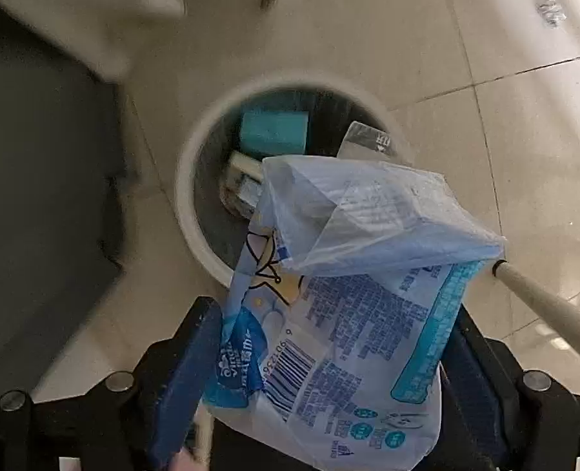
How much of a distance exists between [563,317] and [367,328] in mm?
600

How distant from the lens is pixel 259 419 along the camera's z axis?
0.363 feet

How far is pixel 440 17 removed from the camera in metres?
0.60

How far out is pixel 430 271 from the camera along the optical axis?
94 mm

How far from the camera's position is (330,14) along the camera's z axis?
0.58 meters

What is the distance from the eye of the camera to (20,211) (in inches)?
13.76

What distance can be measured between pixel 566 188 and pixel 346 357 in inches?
35.05

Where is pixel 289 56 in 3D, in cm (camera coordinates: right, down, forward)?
(-0.5, -28.9, 60.0)

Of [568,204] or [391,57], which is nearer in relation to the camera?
[391,57]

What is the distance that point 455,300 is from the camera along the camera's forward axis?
0.304 feet

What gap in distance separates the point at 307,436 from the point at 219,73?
594mm

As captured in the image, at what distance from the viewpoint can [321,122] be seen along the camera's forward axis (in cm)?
44.2

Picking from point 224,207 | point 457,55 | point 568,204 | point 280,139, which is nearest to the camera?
point 280,139

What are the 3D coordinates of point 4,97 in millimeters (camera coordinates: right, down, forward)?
(-287, -124, 302)

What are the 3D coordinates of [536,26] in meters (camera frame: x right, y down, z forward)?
(0.503, -0.425, 0.623)

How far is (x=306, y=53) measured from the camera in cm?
60.1

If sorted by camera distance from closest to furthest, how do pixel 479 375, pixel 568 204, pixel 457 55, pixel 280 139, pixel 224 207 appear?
pixel 479 375
pixel 280 139
pixel 224 207
pixel 457 55
pixel 568 204

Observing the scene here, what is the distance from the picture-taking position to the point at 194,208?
43.2 centimetres

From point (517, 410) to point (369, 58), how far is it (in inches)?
25.50

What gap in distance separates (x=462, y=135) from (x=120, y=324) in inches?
28.99

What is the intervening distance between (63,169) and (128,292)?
0.30m

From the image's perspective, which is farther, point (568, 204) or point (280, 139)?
point (568, 204)

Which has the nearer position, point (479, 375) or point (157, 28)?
point (479, 375)
